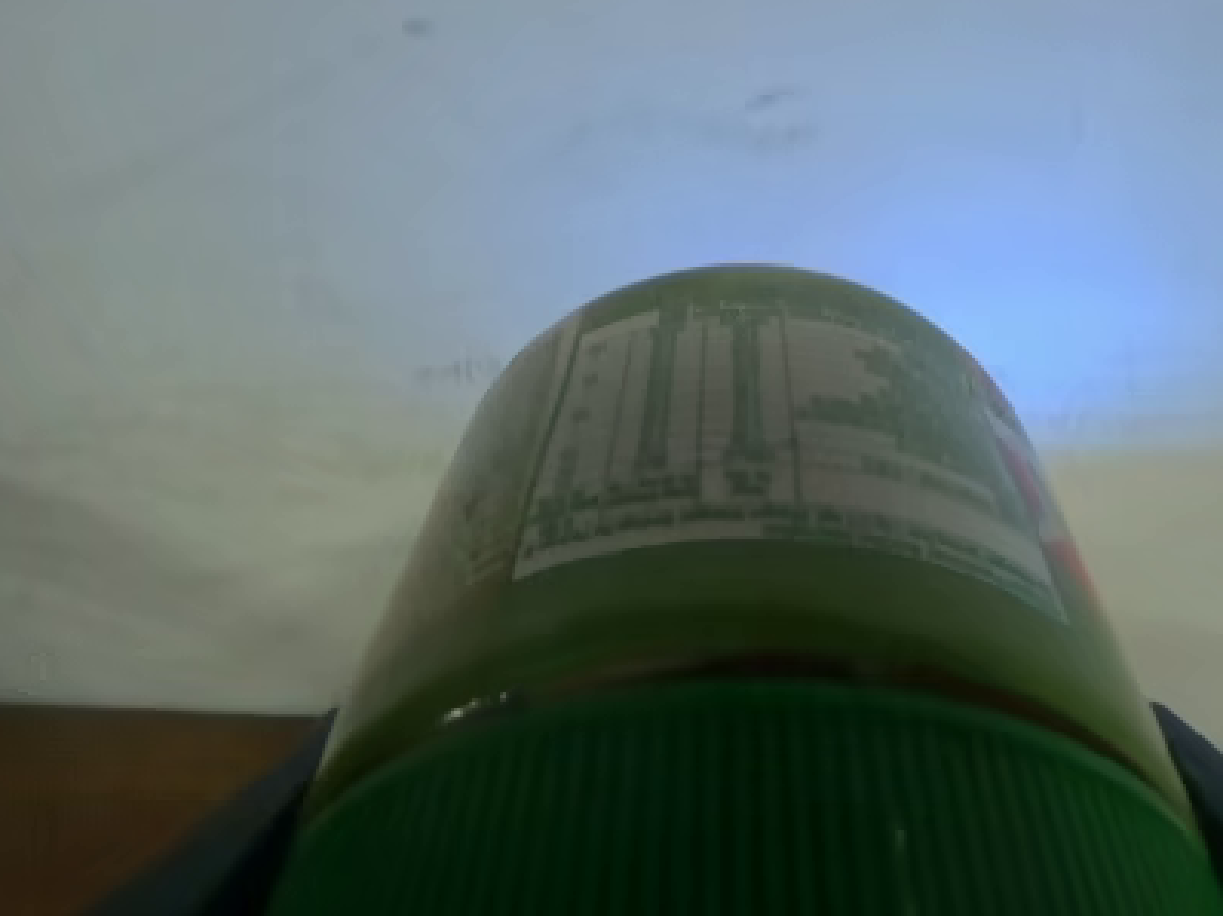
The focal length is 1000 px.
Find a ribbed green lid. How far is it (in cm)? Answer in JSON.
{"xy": [746, 816], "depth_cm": 5.4}
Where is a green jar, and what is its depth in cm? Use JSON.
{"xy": [746, 525], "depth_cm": 7.1}
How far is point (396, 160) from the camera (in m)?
0.214
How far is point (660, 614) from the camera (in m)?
0.065
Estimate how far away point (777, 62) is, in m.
0.185
